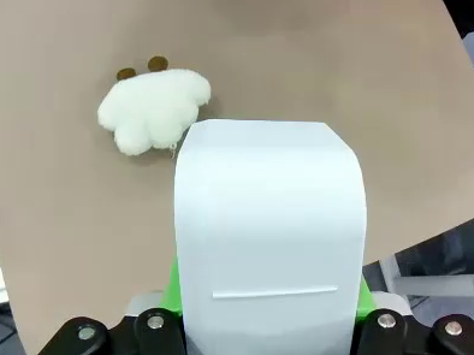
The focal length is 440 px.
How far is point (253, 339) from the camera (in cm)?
10.1
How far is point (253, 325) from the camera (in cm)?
10.0
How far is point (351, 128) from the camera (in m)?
0.46
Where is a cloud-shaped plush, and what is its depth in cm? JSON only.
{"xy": [148, 110], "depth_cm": 38.2}
